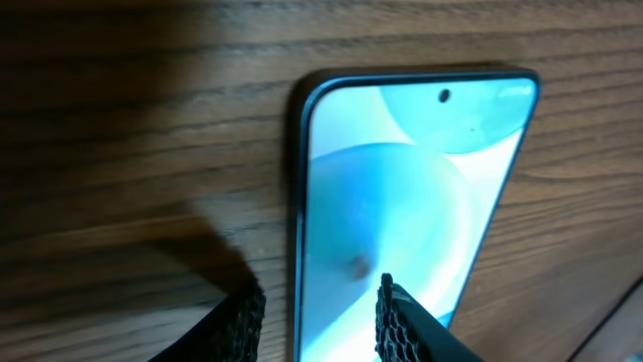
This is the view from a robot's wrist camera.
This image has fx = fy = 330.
How deep is the phone relative to the fingertips, in the gripper's pointing direction? Reply in plain English. The approach-axis offset between the TCP and the phone is 0.4 in.
From the wrist camera, does the phone show up left or right of the gripper? Reply in plain English. To center on the phone, the arm must translate right.
how far up or down should you move the gripper, in its own frame, to line up on the phone? Reply in plain English. In the wrist view, the vertical jog that puts the tool tip in line with the phone is 1.9 in up.
